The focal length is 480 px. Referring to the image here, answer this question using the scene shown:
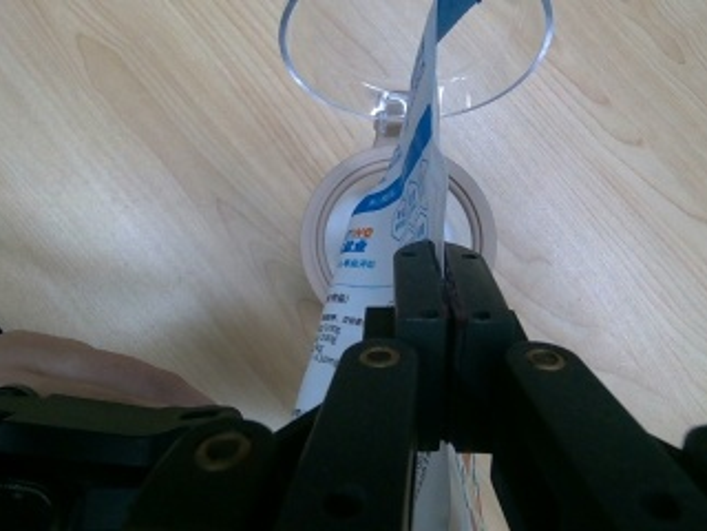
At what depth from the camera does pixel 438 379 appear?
0.269ft

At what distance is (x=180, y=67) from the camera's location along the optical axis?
0.961 ft

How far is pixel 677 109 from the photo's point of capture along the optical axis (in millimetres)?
286

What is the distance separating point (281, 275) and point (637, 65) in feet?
0.845

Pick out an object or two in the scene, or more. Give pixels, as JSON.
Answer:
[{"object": "clear glass", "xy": [409, 47]}, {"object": "pouch", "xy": [414, 209]}]

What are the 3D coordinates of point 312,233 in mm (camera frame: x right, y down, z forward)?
(-16, -13, 194)

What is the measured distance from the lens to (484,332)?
0.079m

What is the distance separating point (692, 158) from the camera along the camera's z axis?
0.284 metres

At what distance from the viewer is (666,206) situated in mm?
284

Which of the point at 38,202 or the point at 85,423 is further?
the point at 38,202

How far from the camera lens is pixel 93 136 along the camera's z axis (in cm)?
29.2

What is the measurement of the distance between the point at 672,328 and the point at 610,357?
0.044 metres

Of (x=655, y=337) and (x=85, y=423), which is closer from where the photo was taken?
(x=85, y=423)

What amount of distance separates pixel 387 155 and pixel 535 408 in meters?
0.146

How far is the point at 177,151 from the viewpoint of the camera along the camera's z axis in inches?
11.44

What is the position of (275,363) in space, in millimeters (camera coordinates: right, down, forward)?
(-45, 57, 284)

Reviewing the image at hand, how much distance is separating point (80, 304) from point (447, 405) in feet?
0.874

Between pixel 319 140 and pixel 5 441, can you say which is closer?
pixel 5 441
